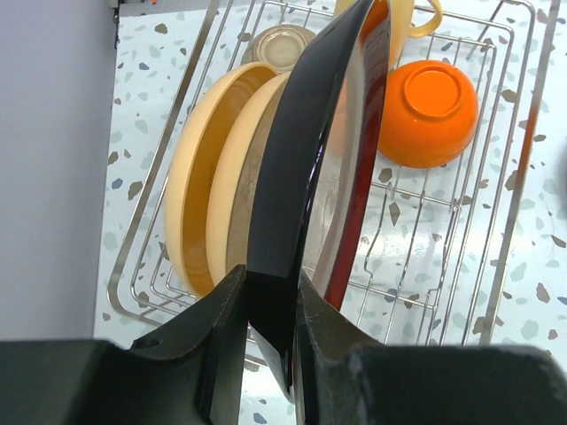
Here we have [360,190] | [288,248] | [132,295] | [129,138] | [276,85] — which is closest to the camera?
[288,248]

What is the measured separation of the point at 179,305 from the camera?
1.294 feet

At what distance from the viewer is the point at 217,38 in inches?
17.64

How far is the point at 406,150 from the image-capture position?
1.128 ft

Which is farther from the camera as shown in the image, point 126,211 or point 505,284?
point 126,211

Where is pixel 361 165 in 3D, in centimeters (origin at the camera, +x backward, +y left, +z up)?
(-25.0, -5.2, 3.6)

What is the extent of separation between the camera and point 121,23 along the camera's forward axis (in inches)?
18.39

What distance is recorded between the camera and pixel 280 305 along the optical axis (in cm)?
11.2

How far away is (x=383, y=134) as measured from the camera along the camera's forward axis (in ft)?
1.15

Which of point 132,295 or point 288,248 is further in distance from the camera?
point 132,295

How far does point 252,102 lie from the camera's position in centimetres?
21.5

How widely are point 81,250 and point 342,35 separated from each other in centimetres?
41.7

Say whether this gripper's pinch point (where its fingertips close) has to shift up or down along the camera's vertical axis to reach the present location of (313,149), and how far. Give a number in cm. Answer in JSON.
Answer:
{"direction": "up", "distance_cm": 4.4}

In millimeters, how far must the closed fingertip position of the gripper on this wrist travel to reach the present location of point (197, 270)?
102

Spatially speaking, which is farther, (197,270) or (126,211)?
(126,211)

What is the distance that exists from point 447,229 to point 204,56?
1.208ft

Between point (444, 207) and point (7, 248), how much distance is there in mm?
453

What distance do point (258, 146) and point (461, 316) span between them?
296 millimetres

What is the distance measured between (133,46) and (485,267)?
516 mm

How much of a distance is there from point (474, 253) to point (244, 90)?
11.75 inches

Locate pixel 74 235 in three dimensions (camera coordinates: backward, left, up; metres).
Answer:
(-0.410, 0.257, -0.025)

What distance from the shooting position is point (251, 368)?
1.231 feet

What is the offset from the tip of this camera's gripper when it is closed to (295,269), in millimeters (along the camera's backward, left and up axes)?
(42, -10, 8)

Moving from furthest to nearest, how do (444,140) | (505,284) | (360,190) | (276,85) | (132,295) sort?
1. (132,295)
2. (505,284)
3. (444,140)
4. (360,190)
5. (276,85)

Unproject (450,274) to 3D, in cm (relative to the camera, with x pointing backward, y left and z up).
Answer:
(-37.2, -17.5, -6.5)

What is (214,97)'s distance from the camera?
0.696 feet

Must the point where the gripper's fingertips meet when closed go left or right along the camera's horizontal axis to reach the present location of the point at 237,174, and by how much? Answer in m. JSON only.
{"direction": "left", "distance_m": 0.021}
